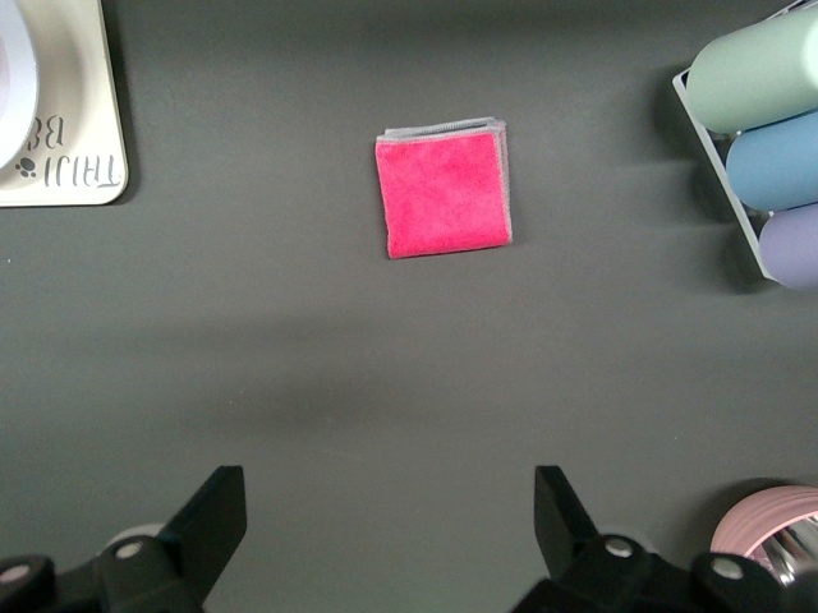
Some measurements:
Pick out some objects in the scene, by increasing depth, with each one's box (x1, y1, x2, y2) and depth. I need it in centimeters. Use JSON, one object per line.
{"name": "white rack", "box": [672, 0, 818, 281], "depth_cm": 46.1}
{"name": "pink folded cloth", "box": [376, 117, 511, 258], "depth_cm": 46.6}
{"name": "beige tray", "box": [0, 0, 128, 207], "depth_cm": 48.8}

